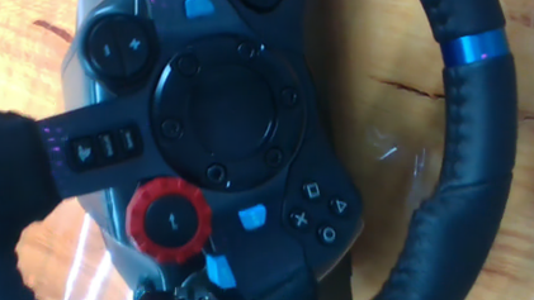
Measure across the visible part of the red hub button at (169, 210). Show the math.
True span ≈ 3.4 cm
Edge pixels: (169, 177), (169, 262)
Span in the image = 262 - 177 = 85 px
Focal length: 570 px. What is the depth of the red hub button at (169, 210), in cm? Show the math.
Distance from the camera = focal length · true span / span in the image = 570 · 3.4 / 85 = 22.8 cm
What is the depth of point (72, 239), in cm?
56.2
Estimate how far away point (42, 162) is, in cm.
21.6
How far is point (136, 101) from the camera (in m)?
0.225
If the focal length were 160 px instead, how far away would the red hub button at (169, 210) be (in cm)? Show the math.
Distance from the camera = focal length · true span / span in the image = 160 · 3.4 / 85 = 6.4 cm
